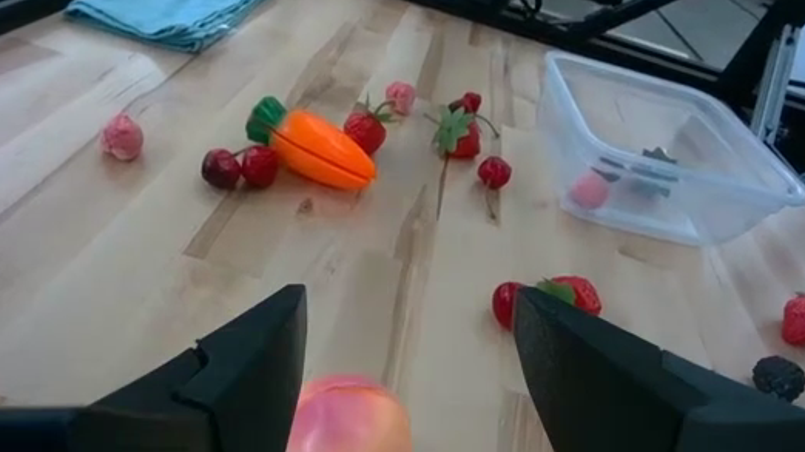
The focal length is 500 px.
How far forward until the jaws are level with the pink-orange ball located at [340, 434]?
a) 2.5cm b) 10.3cm c) 5.1cm d) 1.2cm
Answer: c
which way to nudge the arm for the pink-orange ball located at [340, 434], left or right
a) left b) right
Answer: a
